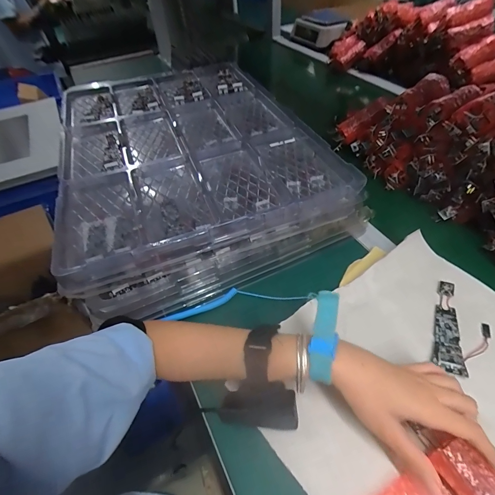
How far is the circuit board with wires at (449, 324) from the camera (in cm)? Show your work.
Edges: (454, 284), (447, 372)
Real size ≈ 10.3 cm
Apparent size = √((454 − 447)² + (372 − 284)²) = 88 px
Focal length ≈ 310 px
Depth = focal length × real size / apparent size = 310 × 10.3 / 88 = 36.3 cm
